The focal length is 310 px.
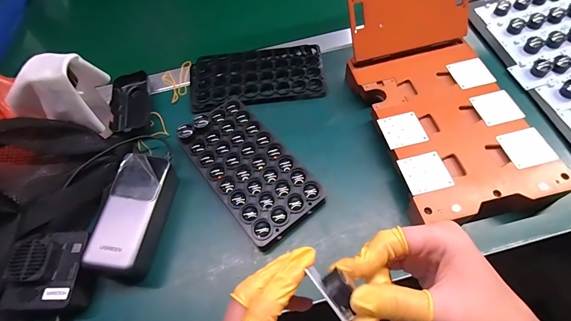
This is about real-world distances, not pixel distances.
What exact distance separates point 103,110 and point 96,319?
25.7 centimetres

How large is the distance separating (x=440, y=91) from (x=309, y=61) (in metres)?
0.189

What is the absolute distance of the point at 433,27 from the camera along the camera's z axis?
1.379 feet

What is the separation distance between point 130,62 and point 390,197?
2.337 ft

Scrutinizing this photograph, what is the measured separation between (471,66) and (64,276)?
0.537m

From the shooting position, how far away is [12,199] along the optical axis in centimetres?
35.7

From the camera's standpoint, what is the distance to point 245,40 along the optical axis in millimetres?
774

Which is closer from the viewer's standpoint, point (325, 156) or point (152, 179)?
point (152, 179)

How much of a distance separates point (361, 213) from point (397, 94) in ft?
0.528

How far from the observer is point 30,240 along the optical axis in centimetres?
32.9

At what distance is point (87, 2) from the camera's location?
0.700 meters

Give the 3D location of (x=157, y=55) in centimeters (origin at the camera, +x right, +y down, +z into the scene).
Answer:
(-31.4, -25.7, 77.3)

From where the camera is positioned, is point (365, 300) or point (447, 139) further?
point (447, 139)

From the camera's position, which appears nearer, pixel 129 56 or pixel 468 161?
pixel 468 161

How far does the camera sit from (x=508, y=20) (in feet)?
1.581

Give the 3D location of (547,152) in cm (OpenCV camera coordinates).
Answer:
(28.9, -0.9, 34.7)

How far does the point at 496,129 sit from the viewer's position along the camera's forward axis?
1.208 ft

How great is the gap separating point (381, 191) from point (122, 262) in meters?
0.292

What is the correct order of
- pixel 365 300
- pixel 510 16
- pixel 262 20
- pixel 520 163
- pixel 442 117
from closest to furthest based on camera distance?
pixel 365 300, pixel 520 163, pixel 442 117, pixel 510 16, pixel 262 20

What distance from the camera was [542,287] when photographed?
2.452ft

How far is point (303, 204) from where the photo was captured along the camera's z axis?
35.8 centimetres

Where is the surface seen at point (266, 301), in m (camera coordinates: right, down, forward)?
(-0.011, 0.081, 0.181)

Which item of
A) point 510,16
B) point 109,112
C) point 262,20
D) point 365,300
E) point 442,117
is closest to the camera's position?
point 365,300
